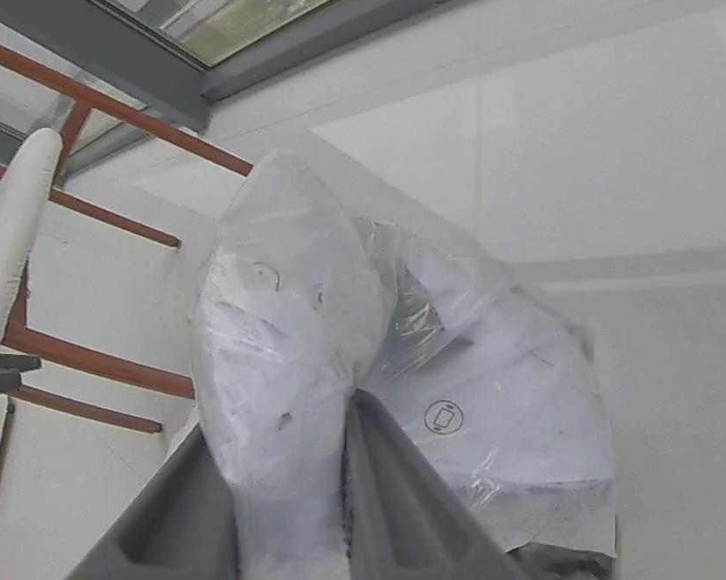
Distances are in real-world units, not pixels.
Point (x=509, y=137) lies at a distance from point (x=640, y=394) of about 33.1 centimeters.
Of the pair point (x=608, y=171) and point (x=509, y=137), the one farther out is point (x=509, y=137).
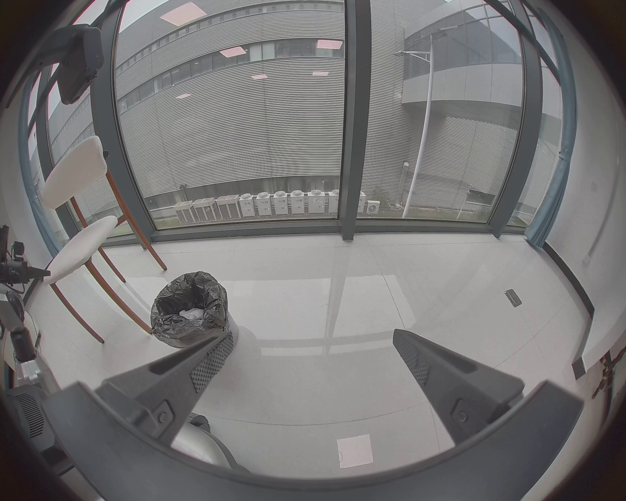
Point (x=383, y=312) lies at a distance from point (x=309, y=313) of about 29.2 centimeters.
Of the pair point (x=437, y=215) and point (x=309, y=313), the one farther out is point (x=437, y=215).
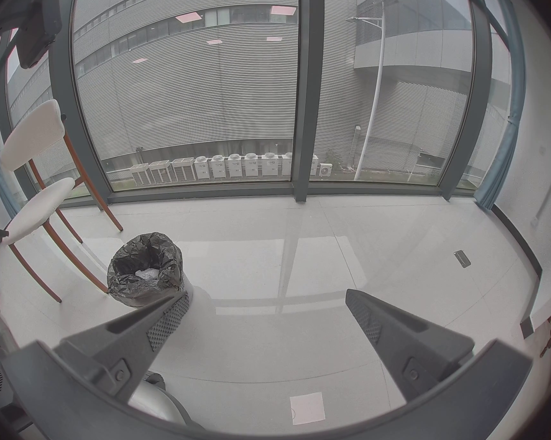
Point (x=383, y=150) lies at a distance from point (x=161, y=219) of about 147.3 centimeters.
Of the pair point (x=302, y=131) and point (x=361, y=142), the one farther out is point (x=361, y=142).
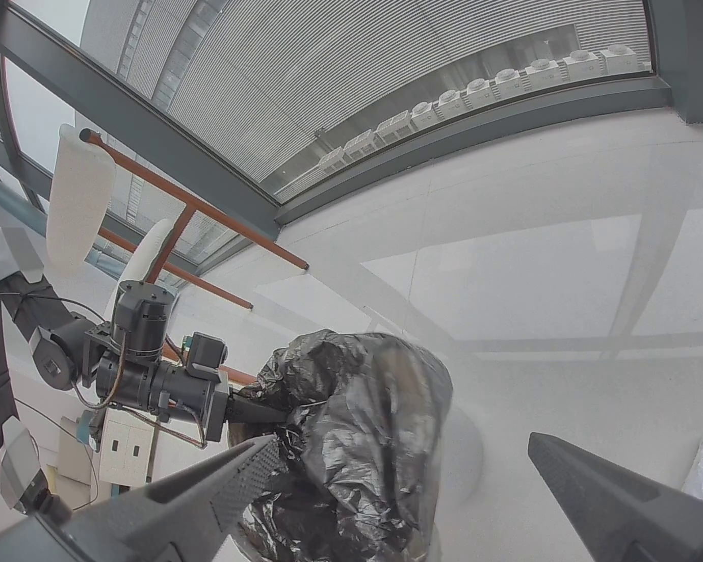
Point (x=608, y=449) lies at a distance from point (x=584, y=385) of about 9.0 centimeters.
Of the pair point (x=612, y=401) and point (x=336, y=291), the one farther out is point (x=336, y=291).
